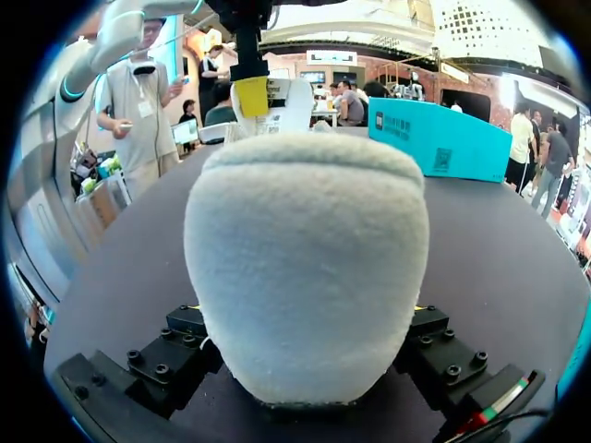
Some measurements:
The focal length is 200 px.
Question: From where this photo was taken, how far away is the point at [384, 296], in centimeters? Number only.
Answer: 4.5

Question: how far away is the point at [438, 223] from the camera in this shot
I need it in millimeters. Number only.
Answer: 200

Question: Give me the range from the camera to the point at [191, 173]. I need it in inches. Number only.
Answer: 15.7

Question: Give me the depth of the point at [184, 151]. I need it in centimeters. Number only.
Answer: 228.1

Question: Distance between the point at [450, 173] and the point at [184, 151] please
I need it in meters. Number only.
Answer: 3.058

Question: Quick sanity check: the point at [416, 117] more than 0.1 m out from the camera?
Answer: Yep

